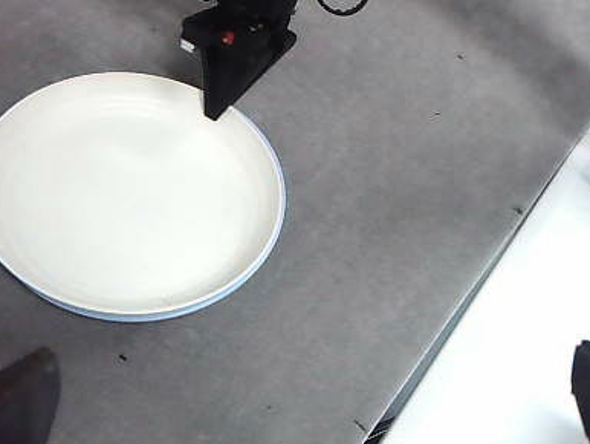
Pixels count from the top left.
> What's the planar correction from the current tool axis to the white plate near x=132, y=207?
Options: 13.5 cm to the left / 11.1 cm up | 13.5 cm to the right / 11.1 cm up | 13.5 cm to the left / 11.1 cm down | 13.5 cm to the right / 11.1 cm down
13.5 cm to the left / 11.1 cm down
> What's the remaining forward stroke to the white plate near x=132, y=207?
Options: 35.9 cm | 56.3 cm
35.9 cm
